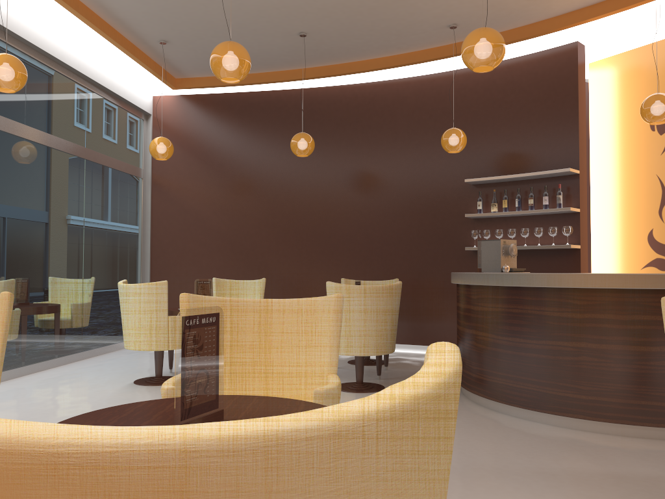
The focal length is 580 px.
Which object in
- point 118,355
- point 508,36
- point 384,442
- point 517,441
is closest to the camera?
point 384,442

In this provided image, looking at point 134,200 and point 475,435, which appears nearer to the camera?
point 475,435

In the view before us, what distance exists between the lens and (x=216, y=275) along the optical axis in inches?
341

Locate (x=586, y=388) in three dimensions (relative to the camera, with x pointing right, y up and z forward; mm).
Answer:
(1755, -964, 3986)

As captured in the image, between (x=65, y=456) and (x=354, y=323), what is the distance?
473cm

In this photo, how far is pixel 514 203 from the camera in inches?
284

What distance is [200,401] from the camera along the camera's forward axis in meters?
1.60

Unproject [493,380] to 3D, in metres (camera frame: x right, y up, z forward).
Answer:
(1.27, -1.04, 4.56)

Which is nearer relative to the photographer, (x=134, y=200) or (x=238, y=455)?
(x=238, y=455)

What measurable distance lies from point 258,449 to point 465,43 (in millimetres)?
3879

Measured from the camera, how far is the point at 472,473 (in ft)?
10.4

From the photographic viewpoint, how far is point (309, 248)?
8.39 meters

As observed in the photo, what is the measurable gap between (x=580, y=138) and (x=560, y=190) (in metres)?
0.65

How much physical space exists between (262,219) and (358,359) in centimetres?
369

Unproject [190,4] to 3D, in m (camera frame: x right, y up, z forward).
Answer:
(-1.54, 2.66, 6.25)

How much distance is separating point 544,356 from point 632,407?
636 mm

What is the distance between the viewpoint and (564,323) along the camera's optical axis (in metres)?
4.09

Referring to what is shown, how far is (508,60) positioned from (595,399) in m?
4.81

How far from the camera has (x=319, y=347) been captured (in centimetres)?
254

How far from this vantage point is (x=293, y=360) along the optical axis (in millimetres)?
2624

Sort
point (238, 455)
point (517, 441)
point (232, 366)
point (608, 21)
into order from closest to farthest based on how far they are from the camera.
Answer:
point (238, 455) < point (232, 366) < point (517, 441) < point (608, 21)

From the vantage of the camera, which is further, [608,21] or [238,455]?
[608,21]

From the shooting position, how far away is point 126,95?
8.09 metres
